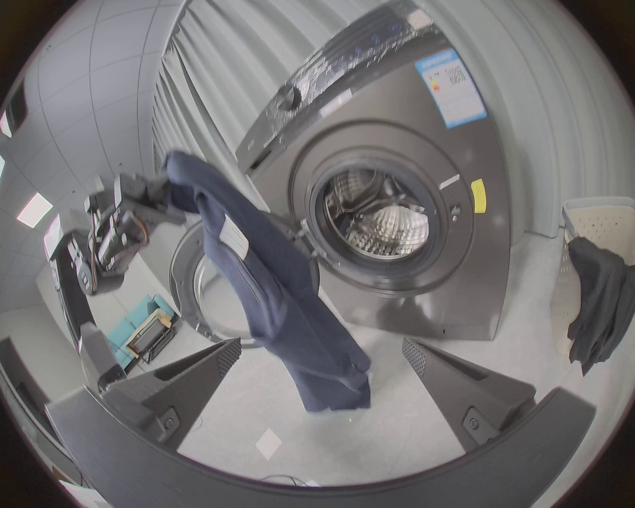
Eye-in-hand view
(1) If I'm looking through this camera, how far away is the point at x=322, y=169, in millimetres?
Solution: Estimated at 364 mm.
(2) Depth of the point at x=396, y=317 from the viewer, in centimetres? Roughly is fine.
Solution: Close to 52 cm.
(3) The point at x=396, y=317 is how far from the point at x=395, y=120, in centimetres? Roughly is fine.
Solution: Close to 54 cm.
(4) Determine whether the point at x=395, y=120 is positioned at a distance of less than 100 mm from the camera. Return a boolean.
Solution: false
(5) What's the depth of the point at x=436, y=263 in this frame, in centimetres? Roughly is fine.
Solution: Somewhere near 34 cm.
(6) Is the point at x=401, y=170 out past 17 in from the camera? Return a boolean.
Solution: false
